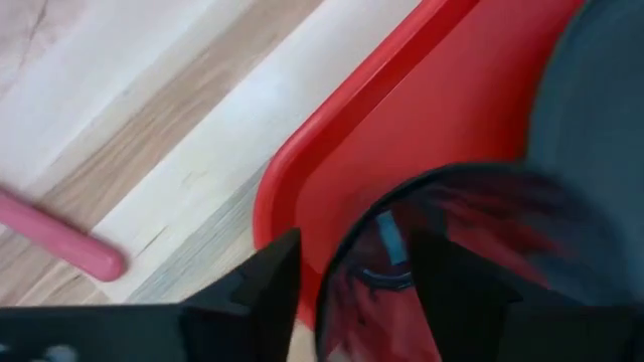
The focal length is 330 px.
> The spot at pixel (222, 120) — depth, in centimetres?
19.3 cm
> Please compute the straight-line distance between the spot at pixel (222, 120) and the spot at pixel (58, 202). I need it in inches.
4.3 in
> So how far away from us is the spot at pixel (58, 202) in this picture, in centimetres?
19.1 cm
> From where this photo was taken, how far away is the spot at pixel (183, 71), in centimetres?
19.0 cm
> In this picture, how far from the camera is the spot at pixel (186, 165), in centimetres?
19.4 cm
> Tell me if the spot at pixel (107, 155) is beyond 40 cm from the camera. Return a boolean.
false
